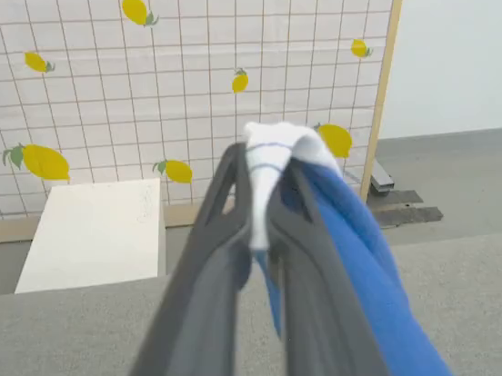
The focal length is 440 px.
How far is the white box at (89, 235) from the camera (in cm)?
77.3
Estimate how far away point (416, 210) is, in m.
1.061
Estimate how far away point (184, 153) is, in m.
0.909
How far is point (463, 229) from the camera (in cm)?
100.6
